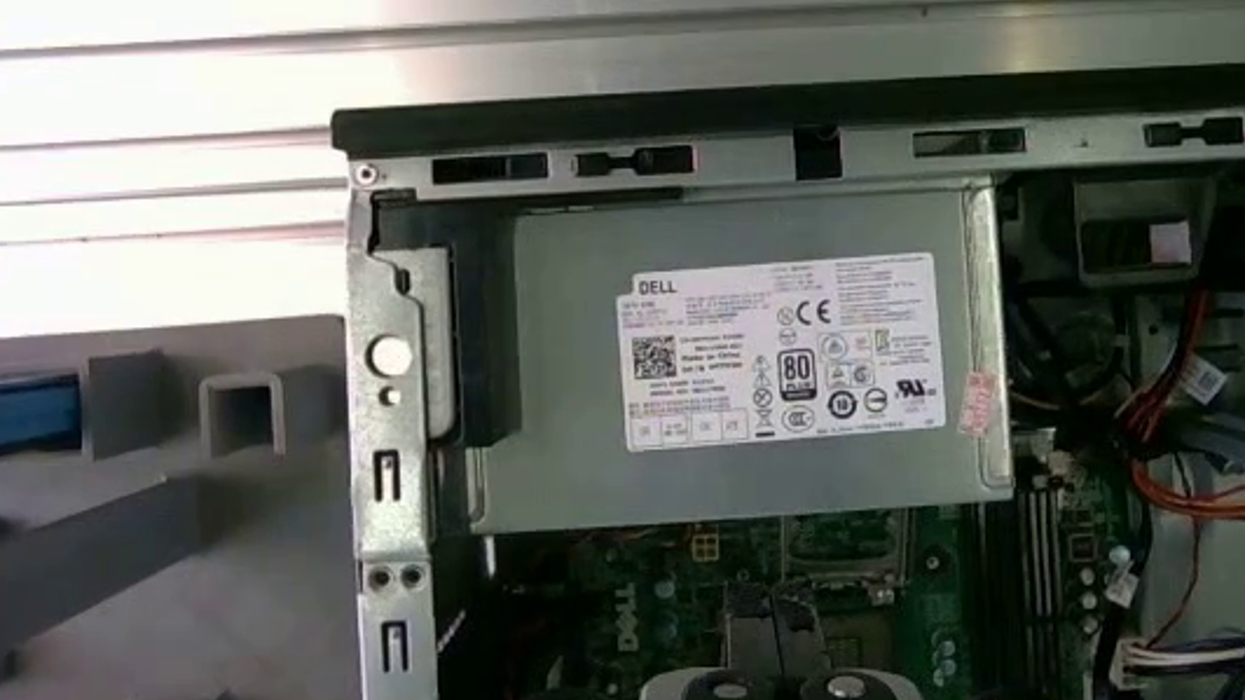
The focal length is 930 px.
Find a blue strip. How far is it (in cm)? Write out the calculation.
Position in the image: (17, 415)
Edges: (21, 379), (27, 451)
Size in the image = sqrt((27 - 21)^2 + (451 - 379)^2) = 72 px
Physical size: about 2.5 cm
Depth = focal length * physical size / size in the image = 930 * 2.5 / 72 = 32.3 cm
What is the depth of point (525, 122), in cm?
21.2
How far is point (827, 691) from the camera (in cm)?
10.6
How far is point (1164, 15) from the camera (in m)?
0.39
